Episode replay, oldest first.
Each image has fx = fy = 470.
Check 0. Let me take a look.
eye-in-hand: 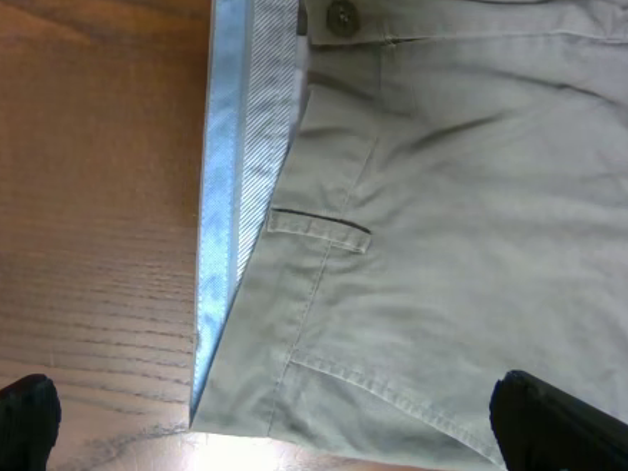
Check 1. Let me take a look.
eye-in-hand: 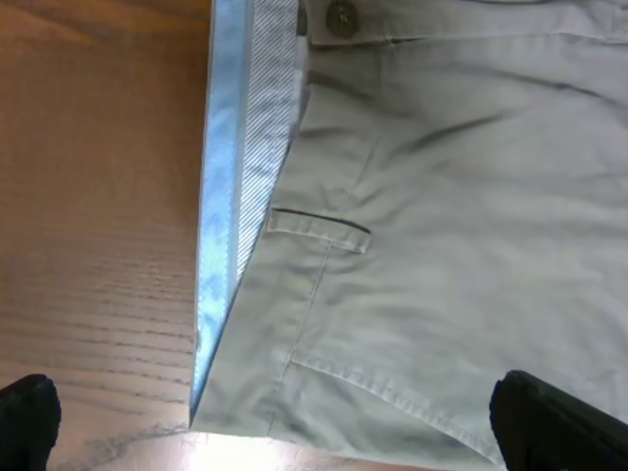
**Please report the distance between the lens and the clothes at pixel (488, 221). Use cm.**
23.0cm

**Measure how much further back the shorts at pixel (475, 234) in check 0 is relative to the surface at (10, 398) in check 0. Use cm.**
15.4cm

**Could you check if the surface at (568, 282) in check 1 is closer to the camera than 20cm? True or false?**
false

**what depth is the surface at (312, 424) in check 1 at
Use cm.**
23.3cm

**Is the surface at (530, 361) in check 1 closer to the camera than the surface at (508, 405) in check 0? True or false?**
false

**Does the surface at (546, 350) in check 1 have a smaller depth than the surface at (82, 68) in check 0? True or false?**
false

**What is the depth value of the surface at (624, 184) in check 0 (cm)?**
24.7cm

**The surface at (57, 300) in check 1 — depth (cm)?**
21.5cm

